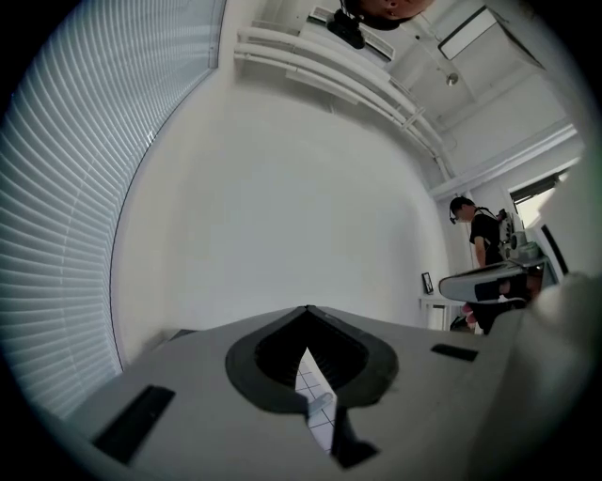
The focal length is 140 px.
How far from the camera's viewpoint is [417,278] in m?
1.016

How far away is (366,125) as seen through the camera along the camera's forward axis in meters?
1.332

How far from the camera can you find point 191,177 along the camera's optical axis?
0.588 meters

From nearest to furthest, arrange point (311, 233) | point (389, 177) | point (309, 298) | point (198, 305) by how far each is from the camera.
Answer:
point (198, 305) → point (309, 298) → point (311, 233) → point (389, 177)

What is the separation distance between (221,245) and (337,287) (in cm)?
61.7

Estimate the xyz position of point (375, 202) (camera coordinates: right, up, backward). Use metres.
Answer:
(0.563, 0.279, -1.004)

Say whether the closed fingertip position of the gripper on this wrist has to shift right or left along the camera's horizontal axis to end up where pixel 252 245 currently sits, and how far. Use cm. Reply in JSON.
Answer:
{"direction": "left", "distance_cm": 23.9}

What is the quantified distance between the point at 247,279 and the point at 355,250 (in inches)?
24.40

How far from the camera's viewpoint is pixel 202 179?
608 mm

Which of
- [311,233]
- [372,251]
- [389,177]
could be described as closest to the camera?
[311,233]

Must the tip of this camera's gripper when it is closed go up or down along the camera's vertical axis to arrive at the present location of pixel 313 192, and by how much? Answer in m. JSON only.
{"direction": "up", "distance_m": 0.332}

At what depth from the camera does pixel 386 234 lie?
0.968 metres

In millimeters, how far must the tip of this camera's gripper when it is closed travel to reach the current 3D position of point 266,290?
562

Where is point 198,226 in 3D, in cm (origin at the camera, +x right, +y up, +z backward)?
(-47.7, 5.4, -56.2)

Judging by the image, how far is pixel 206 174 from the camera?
620 millimetres

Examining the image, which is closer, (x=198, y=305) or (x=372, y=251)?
(x=198, y=305)

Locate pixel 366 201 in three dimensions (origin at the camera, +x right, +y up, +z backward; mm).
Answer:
(466, 272, -968)

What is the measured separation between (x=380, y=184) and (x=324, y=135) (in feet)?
2.033

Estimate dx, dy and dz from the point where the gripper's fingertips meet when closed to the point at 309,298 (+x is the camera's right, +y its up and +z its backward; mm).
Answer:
(29, -244, -562)

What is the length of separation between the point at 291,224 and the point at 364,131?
4.640 ft

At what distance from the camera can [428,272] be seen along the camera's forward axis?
108.7 cm

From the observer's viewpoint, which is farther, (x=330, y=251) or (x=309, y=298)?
(x=330, y=251)

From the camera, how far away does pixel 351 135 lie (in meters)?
1.135

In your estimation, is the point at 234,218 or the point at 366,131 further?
the point at 366,131

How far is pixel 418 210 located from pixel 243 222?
165.0cm

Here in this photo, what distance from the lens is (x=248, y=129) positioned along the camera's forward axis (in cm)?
77.1

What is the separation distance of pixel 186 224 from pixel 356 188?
106.2 centimetres
